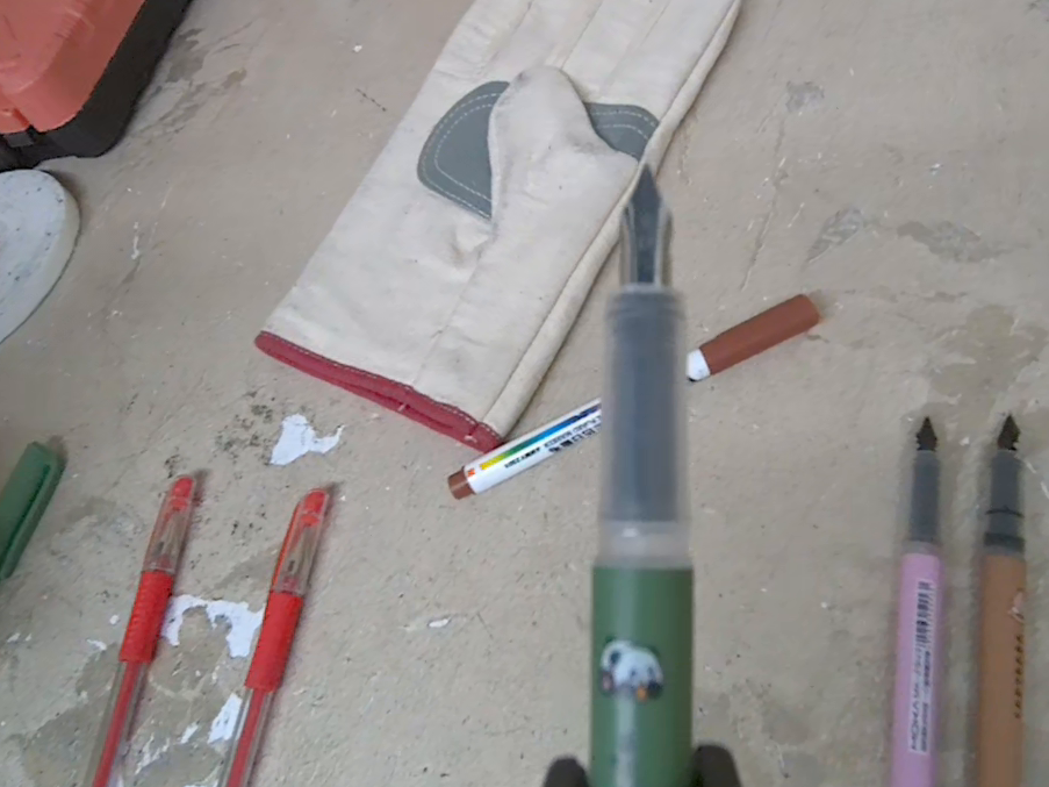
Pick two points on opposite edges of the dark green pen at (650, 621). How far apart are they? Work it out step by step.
Physical size: about 1.1 cm
Edges: (591, 621), (692, 621)
Apparent size = 692 - 591 = 101 px
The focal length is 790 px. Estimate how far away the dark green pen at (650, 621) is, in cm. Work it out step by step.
Depth = focal length * physical size / apparent size = 790 * 1.1 / 101 = 8.6 cm
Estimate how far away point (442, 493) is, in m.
0.285
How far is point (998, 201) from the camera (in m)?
0.283
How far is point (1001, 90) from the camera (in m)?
0.307
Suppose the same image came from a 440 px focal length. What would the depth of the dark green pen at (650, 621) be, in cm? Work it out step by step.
Depth = focal length * physical size / apparent size = 440 * 1.1 / 101 = 4.8 cm
